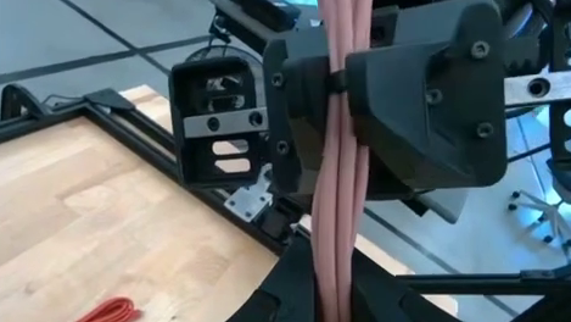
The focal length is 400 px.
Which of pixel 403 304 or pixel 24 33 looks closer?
pixel 403 304

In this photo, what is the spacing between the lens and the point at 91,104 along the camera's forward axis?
2.143 ft

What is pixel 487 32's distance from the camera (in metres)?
0.122

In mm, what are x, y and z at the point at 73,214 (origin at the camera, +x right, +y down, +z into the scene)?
(-270, 68, 495)

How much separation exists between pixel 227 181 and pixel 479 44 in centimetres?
11.2

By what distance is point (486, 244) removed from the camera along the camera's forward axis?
106.15 inches

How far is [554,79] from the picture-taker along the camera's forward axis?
131mm

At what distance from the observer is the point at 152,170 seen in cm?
62.6

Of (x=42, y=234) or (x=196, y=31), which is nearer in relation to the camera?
(x=42, y=234)

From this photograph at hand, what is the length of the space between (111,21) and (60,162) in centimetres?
276.4

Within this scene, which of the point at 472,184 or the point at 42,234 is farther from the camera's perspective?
the point at 42,234

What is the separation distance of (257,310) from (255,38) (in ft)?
3.228

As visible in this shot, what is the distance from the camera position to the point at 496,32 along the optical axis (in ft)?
0.400

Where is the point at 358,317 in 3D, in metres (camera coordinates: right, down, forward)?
(0.014, 0.029, 0.072)

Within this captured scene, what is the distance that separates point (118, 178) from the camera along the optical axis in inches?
22.77

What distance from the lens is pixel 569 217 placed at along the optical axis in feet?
10.578

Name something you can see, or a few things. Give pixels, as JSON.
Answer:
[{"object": "pink USB cable", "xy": [330, 181]}]

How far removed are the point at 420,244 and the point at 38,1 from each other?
294.5 centimetres
